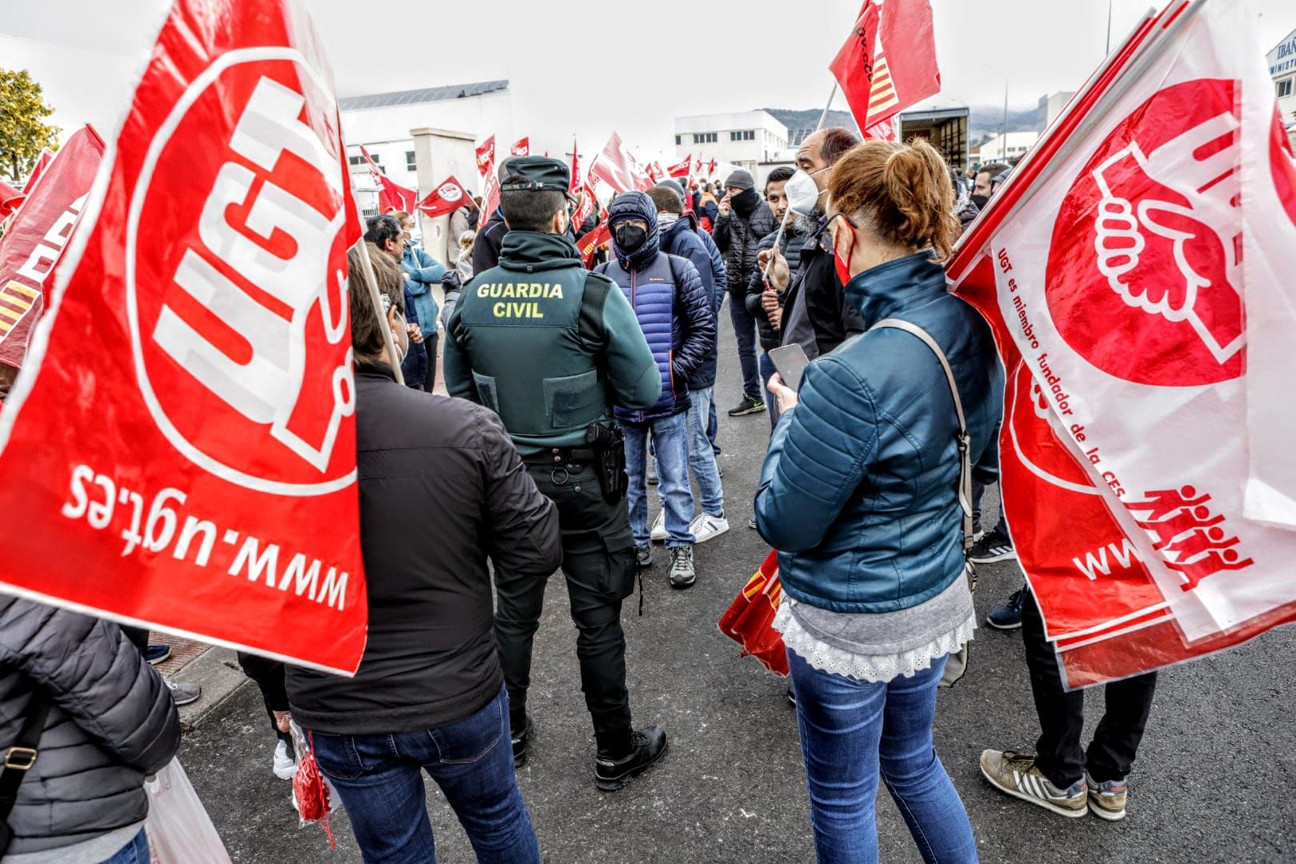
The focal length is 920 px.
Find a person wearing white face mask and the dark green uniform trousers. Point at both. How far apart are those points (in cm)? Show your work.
Person wearing white face mask: at (815, 271), depth ≈ 278.0 cm
Dark green uniform trousers: at (586, 594), depth ≈ 251.1 cm
Gap across the image ≈ 114.5 cm
Depth gap = 278.0 − 251.1 = 26.9 cm
Straight-line distance = √(gap across the image² + depth gap²) = √(114.5² + 26.9²) = 117.6 cm
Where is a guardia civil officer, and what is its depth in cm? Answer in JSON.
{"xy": [564, 442], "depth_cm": 242.3}
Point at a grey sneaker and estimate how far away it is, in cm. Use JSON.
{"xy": [1032, 782], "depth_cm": 236.7}
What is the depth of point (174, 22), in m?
1.080
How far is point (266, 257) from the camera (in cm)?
117.9
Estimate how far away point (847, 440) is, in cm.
159.6
